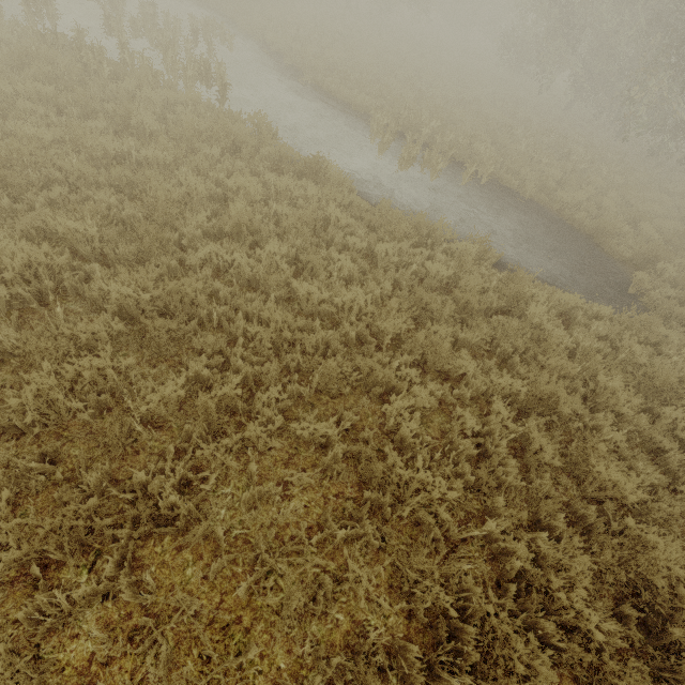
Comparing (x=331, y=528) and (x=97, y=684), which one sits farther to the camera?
(x=331, y=528)

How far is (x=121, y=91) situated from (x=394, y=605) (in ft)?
36.3

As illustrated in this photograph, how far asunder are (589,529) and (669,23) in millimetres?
20840

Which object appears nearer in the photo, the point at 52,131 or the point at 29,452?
the point at 29,452

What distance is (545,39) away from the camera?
57.0 ft

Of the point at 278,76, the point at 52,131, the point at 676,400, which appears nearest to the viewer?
the point at 676,400

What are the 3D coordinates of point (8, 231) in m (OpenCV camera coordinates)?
(-4.45, -1.47, 4.56)

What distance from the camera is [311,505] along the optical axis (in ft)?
12.1

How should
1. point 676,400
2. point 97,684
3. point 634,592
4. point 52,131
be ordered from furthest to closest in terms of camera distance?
point 52,131
point 676,400
point 634,592
point 97,684

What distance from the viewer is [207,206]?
6352 mm

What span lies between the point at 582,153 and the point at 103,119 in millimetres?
17685

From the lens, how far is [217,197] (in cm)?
675

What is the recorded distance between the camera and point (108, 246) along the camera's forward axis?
5.06 meters

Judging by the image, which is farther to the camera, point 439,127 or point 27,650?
point 439,127

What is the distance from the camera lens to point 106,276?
459 cm

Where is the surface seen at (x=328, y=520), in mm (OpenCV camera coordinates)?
(-146, 1804, 3467)

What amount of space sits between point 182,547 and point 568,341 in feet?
20.8

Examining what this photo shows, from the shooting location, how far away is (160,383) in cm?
409

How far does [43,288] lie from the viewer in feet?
14.1

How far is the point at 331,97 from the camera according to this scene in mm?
13328

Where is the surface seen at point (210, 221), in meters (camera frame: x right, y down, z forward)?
(-2.48, -2.28, 6.43)

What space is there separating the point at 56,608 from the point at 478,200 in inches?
468

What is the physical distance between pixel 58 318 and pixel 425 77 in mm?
20681
